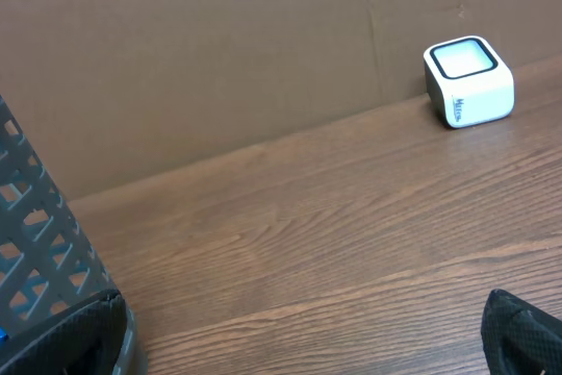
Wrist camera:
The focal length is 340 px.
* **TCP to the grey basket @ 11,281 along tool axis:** 62 millimeters.
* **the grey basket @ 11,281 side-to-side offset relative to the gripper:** Left: 147 millimeters.
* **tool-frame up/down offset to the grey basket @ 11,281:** Down: 46 millimeters.
